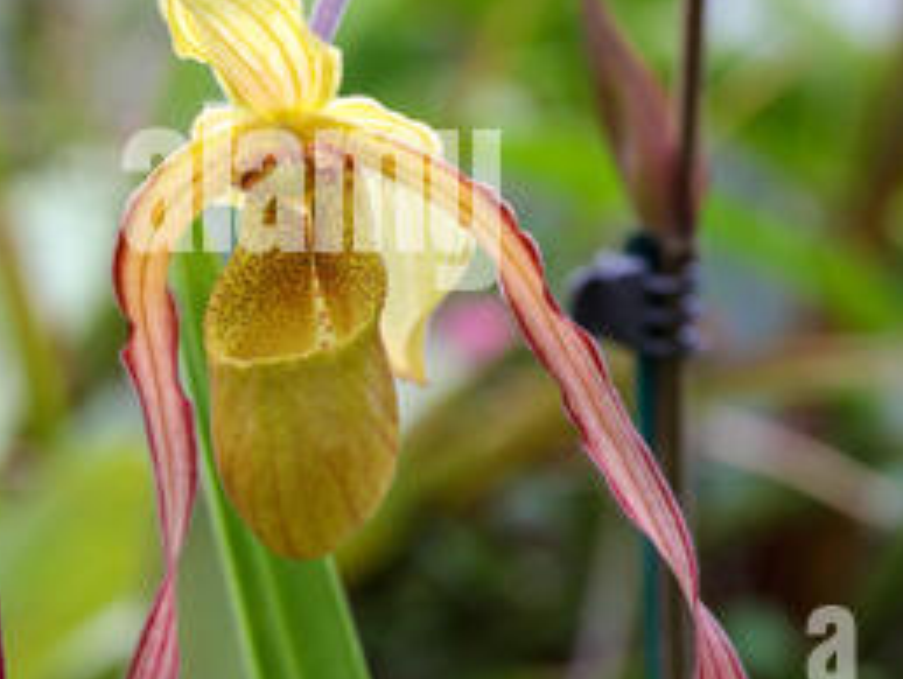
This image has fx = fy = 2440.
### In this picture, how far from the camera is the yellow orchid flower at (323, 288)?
around 35.0 cm

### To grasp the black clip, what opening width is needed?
around 1.5 cm

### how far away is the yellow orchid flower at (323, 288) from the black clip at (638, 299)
around 5.1 cm

